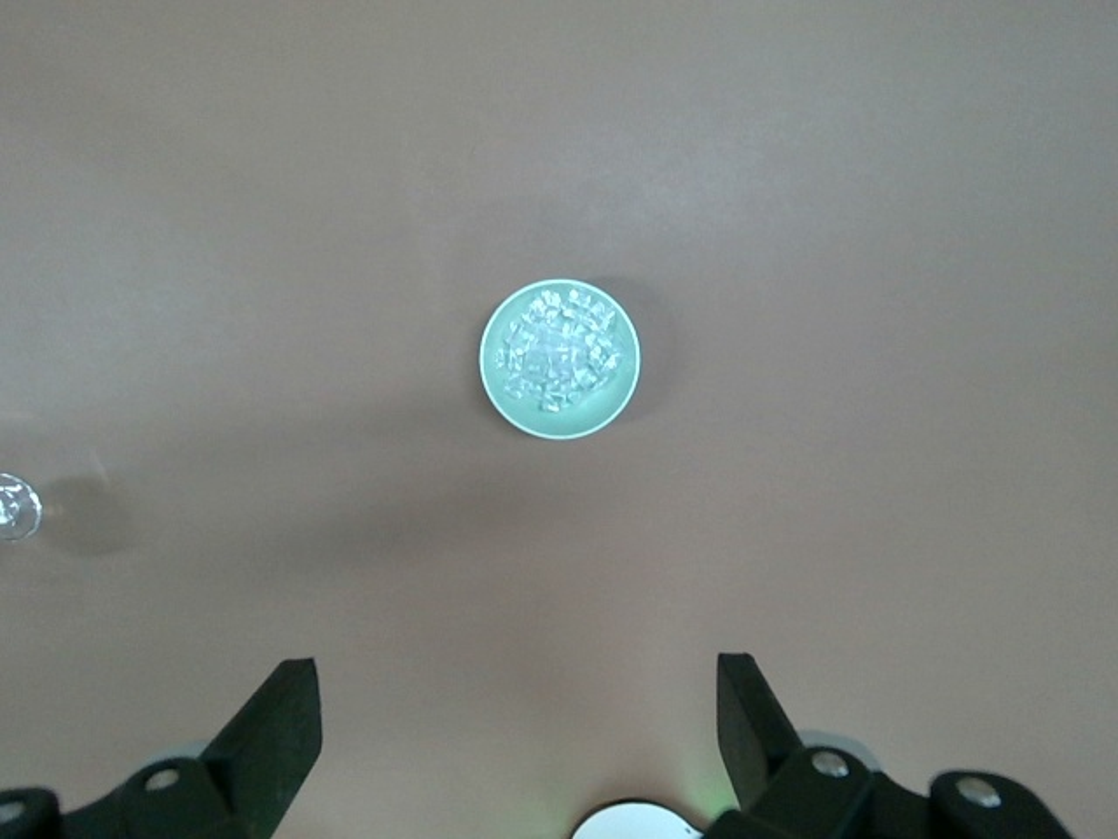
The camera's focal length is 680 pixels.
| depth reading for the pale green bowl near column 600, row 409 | 23.5 inches |
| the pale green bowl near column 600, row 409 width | 5.4 inches |
